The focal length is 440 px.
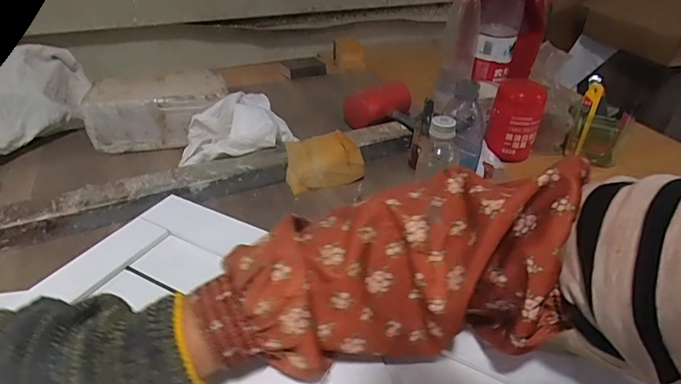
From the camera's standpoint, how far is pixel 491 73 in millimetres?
983

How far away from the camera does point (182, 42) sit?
1.187m

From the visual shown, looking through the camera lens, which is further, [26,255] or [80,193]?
[80,193]

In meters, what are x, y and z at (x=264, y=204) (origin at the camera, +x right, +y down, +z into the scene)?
(-0.114, 0.019, 0.654)

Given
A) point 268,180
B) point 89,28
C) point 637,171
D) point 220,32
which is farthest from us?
point 220,32

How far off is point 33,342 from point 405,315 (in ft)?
0.649

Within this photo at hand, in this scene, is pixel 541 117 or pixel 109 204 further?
pixel 541 117

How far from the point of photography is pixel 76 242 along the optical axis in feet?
1.913

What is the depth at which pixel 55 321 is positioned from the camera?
0.732ft

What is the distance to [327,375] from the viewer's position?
0.278m

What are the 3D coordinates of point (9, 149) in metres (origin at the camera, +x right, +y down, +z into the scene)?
(-0.564, -0.073, 0.744)

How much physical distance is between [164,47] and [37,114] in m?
0.474

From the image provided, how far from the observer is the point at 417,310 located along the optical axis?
27.1 cm

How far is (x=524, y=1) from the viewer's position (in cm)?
96.2

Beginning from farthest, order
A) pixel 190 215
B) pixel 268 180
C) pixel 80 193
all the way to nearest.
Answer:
pixel 268 180, pixel 80 193, pixel 190 215

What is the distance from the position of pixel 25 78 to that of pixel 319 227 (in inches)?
29.92

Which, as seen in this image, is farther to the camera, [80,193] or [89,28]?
[89,28]

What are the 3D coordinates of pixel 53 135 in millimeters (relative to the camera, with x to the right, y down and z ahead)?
(-535, -104, 813)

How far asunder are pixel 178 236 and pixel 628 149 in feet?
2.653

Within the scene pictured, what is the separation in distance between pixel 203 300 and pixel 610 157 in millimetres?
822

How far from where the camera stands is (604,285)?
20.4 centimetres

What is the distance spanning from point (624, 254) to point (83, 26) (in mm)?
1190

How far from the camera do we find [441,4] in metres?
1.426
